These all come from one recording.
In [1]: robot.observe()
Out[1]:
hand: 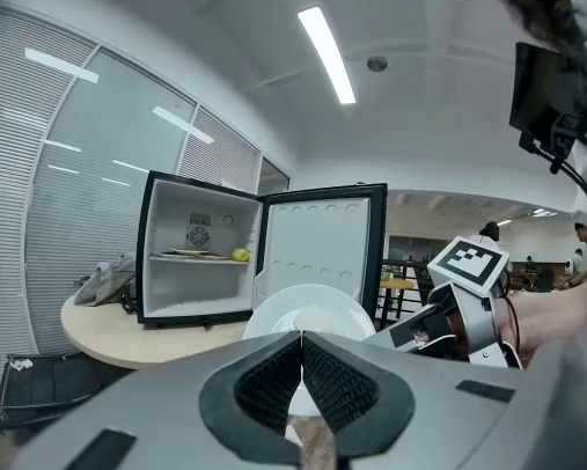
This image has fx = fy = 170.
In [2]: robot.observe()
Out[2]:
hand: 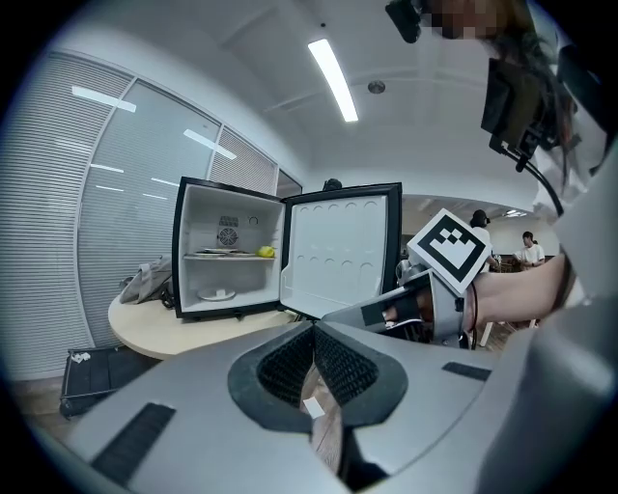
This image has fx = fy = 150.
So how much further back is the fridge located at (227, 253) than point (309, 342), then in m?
0.43 m
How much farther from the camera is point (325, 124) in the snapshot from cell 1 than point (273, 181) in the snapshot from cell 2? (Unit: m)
0.80 m
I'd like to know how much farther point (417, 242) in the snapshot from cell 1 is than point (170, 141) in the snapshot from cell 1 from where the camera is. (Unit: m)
1.60 m
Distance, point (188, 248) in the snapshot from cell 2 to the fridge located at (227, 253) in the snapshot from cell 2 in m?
0.19 m
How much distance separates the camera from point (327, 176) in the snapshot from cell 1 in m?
2.99 m
